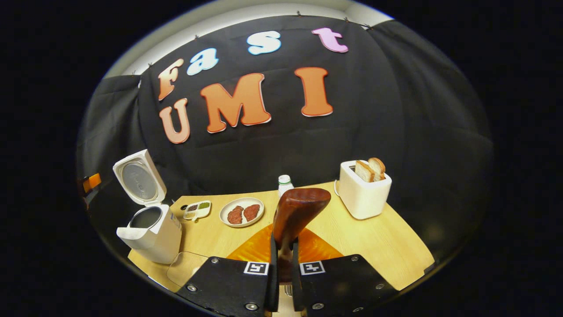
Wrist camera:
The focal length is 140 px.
> How far back from the lens is the small bottle located at 284,181?
[A] 99 millimetres
[B] 47 millimetres
[C] 211 millimetres
[D] 446 millimetres
[D] 446 millimetres
> What's the range from the camera to the dark wooden spoon located at 301,209?
[A] 75 millimetres
[B] 115 millimetres
[A] 75 millimetres
> Depth reading at the white toaster located at 364,191?
[A] 357 millimetres
[B] 252 millimetres
[A] 357 millimetres
> How far back from the lens is the small condiment tray located at 197,210?
[A] 302 millimetres
[B] 149 millimetres
[C] 611 millimetres
[C] 611 millimetres
> Distance, the small bottle located at 284,181 to the small condiment tray located at 197,210?
[A] 534 millimetres
[B] 1212 millimetres
[C] 804 millimetres
[D] 1827 millimetres
[A] 534 millimetres
> distance from the white toaster located at 364,191 to the spot at 250,145?
[A] 597 millimetres
[B] 390 millimetres
[A] 597 millimetres
